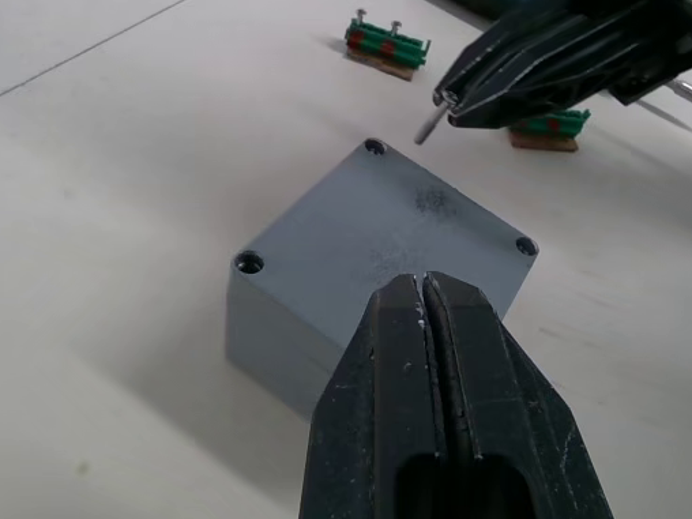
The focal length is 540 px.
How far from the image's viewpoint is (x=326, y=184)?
18.0 centimetres

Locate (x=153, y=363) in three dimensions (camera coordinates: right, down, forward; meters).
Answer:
(-0.065, 0.035, 0.185)

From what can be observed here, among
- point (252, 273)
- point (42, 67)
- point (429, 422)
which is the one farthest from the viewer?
point (42, 67)

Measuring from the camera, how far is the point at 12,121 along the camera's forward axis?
23.4 centimetres

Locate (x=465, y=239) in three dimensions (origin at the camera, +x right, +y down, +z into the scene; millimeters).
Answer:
(40, -7, 179)

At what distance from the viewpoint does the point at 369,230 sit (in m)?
0.173

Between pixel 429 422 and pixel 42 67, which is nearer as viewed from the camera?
pixel 429 422

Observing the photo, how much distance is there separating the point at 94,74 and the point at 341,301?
0.624 feet

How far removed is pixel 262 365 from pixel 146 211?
8.7 cm

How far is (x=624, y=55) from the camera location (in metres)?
0.163

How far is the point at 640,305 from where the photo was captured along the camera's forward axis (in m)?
0.256

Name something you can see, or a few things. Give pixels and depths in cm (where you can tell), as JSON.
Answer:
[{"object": "small metal screw", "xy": [427, 128]}, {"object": "lid", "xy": [397, 224], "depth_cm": 17.7}]

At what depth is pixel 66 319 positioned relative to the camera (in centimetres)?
18.7

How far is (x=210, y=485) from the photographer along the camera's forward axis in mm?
167

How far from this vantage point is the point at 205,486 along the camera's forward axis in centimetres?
16.7

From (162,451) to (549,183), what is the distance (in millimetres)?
234

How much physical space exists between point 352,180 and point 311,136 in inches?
3.77

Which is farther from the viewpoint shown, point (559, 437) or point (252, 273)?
point (252, 273)
